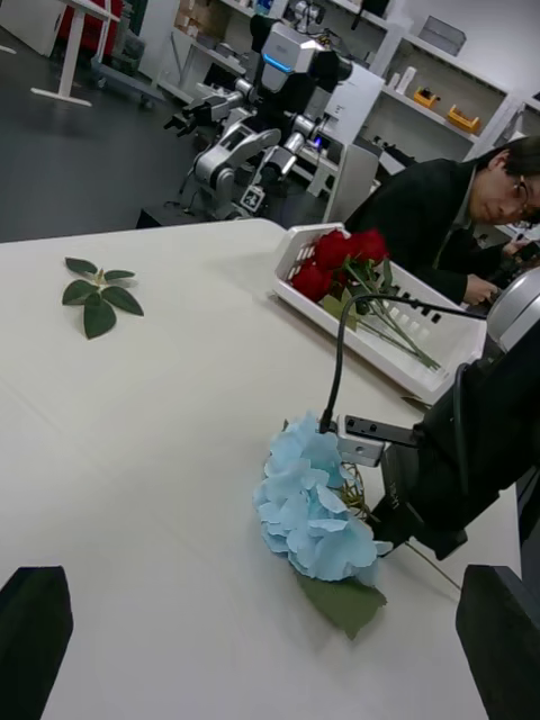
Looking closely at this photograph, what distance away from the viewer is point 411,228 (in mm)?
1163

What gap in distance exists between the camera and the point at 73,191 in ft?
8.757

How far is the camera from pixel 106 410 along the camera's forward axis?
41.2cm

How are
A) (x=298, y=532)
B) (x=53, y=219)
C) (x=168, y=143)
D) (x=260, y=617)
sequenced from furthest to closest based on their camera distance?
(x=168, y=143)
(x=53, y=219)
(x=298, y=532)
(x=260, y=617)

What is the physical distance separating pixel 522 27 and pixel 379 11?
59.45 inches

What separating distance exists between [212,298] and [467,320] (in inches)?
19.91

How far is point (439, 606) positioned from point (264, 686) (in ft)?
0.666

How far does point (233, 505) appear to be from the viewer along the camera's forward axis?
0.394 meters

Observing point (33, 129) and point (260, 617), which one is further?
point (33, 129)

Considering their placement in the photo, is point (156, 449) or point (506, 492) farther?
point (506, 492)

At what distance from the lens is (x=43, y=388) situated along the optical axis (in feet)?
1.306

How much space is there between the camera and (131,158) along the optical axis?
142.18 inches

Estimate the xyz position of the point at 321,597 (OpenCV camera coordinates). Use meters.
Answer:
(0.042, 0.185, 0.341)

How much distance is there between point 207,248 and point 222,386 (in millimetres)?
389

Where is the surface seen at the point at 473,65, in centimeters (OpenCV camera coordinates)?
(221.6, -318.3, 470.4)

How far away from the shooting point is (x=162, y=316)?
1.891 feet

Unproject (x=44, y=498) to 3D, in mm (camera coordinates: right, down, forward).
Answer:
(-163, 102, 320)

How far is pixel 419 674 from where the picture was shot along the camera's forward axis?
1.137 ft

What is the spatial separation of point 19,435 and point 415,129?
231.71 inches

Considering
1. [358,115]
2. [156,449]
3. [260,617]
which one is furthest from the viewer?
[358,115]

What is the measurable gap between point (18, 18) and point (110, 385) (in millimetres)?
6011

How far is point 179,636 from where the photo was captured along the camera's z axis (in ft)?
0.951

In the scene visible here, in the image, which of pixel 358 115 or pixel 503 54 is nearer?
pixel 358 115
